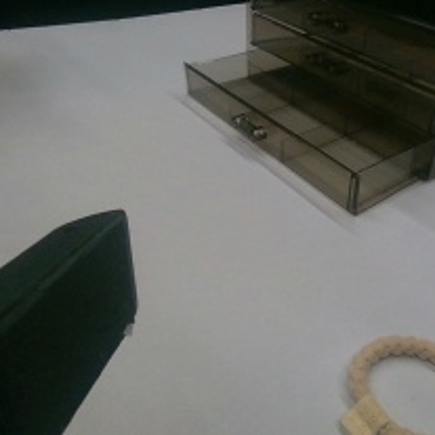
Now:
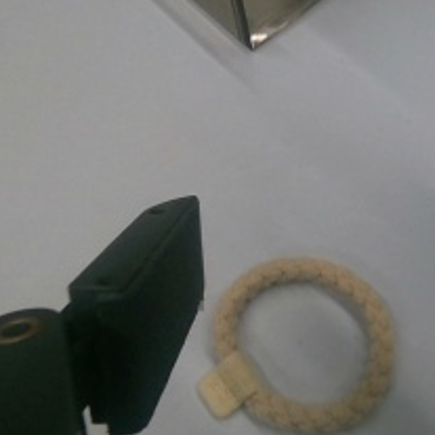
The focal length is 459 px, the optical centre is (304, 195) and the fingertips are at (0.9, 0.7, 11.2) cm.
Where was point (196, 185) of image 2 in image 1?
[323, 294]
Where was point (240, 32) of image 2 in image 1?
[350, 201]
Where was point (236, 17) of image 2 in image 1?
[350, 191]
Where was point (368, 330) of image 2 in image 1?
out of view
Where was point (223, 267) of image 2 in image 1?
[352, 341]
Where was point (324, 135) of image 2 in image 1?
[412, 268]
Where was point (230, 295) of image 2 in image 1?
[362, 355]
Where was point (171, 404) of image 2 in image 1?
out of view
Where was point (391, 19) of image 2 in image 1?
out of view
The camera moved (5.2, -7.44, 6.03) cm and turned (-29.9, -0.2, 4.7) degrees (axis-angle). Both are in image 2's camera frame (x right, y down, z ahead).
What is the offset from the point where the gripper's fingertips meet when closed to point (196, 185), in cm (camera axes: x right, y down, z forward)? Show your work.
Same point in image 1: (323, 294)
Lens distortion: small
Without the rotation = (323, 294) rotated by (29.9, 0.2, -4.7) degrees = (323, 46)
Disparity in y = 46 − 185 = -139 px
Pixels from centre = 46 − 195 = -149 px
Depth = (focal length × move down − pixels from centre × move ahead) / disparity = (459 × (-7.44) − (-149) × 6.03) / (-139) = (-3414.96 − (-898.47)) / (-139) = -2516.49 / (-139) = 18.1 cm
Right of the camera = (x − centre x) × depth / focal length = (196 − 304) × 18.1 / 459 = -4.3 cm
Down from the camera = (y − centre y) × depth / focal length = (185 − 195) × 18.1 / 459 = -0.4 cm
From the fingertips = (right, down, depth) − fingertips = (-4.3, -0.4, 18.1) − (0.9, 0.7, 11.2) = (-5.2, -1.1, 6.9) cm
Between the fingers? no
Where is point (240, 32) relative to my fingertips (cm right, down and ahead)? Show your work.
Same point in image 1: (350, 201)
Lens distortion: small
Without the rotation = (350, 201) rotated by (29.9, 0.2, -4.7) degrees = (348, -66)
Disparity in x = 348 − 240 = 108 px
Pixels from centre = 348 − 304 = 44 px
Depth = (focal length × move right − pixels from centre × move ahead) / disparity = (459 × 5.2 − 44 × 6.03) / 108 = (2386.8 − 265.32) / 108 = 2121.48 / 108 = 19.6 cm
Right of the camera = (x − centre x) × depth / focal length = (240 − 304) × 19.6 / 459 = -2.7 cm
Down from the camera = (y − centre y) × depth / focal length = (32 − 195) × 19.6 / 459 = -7.0 cm
From the fingertips = (right, down, depth) − fingertips = (-2.7, -7.0, 19.6) − (0.9, 0.7, 11.2) = (-3.6, -7.7, 8.4) cm
Between the fingers? no
